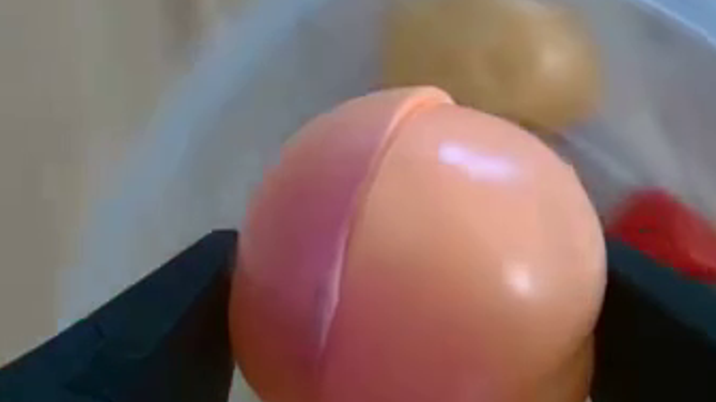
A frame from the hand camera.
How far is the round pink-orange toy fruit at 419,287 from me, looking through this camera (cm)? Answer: 8.0 cm
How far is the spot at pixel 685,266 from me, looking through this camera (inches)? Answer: 6.2 in
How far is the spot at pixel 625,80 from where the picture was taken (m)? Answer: 0.204 m
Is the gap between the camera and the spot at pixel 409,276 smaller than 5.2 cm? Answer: no
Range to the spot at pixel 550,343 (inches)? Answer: 3.3 in
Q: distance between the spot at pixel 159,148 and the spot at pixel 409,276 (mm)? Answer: 154 mm
